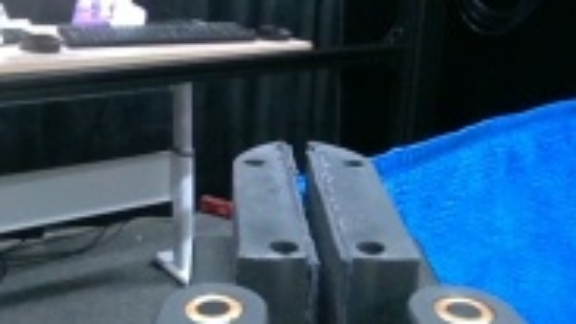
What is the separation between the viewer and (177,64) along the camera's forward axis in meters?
1.217

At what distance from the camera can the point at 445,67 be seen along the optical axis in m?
1.635

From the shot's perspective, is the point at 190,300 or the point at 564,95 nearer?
the point at 190,300

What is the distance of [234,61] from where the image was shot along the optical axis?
4.244ft

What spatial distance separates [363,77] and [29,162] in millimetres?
1071

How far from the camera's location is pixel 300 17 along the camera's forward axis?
2499 mm

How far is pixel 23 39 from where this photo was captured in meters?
1.317

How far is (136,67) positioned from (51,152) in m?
1.010

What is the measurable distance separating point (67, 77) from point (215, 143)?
134.5 cm

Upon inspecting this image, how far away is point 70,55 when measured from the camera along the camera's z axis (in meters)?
1.296

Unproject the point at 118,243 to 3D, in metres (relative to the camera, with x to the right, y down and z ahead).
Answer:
(-0.552, 0.265, 2.169)

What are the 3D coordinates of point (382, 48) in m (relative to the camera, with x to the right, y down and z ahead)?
(0.200, -0.245, 1.507)

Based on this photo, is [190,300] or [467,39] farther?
[467,39]

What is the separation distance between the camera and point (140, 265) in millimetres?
2043

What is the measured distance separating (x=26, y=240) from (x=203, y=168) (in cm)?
65.4

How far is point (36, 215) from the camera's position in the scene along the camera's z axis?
5.586ft

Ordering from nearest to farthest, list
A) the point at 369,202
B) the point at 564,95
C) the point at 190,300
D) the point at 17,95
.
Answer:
the point at 190,300
the point at 369,202
the point at 17,95
the point at 564,95

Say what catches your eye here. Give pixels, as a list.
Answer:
- desk [36, 61]
